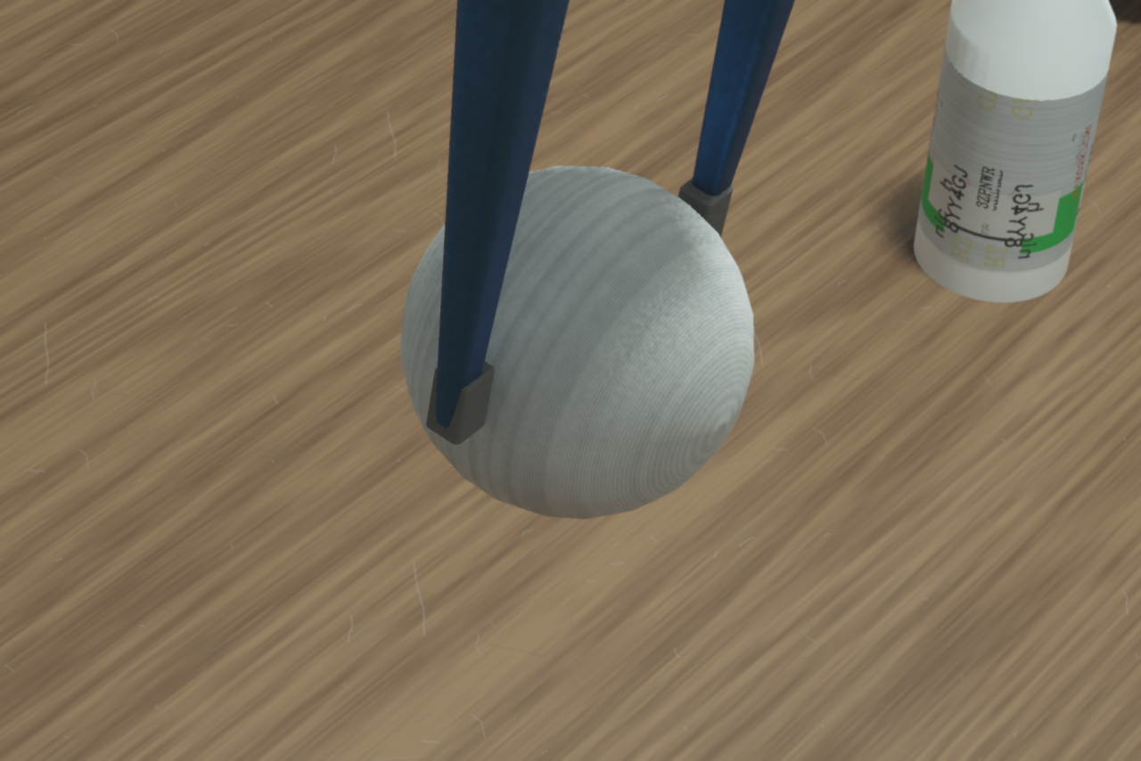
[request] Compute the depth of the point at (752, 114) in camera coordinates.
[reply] 51.4 cm
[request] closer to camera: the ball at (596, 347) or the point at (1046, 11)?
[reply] The ball at (596, 347)
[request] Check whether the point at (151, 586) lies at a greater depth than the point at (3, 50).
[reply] No
